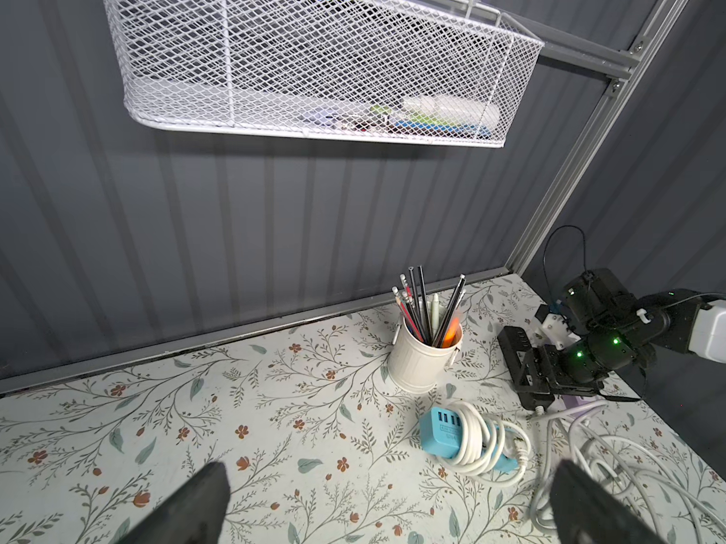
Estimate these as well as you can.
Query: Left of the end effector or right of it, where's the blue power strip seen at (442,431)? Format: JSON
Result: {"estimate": "right"}
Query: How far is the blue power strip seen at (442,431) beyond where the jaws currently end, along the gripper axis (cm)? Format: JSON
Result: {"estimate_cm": 25.1}
